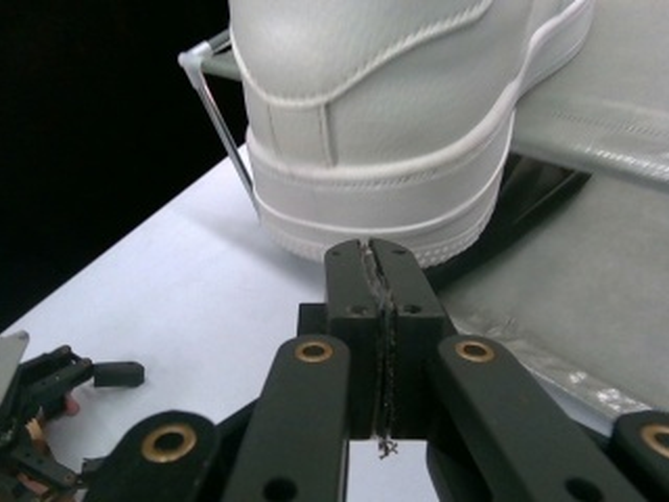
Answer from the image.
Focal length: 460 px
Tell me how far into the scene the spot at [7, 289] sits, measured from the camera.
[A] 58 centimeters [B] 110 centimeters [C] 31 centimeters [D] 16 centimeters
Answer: [B]
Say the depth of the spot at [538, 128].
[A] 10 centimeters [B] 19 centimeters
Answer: [B]
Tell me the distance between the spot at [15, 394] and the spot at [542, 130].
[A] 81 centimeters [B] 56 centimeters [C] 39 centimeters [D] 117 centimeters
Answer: [C]
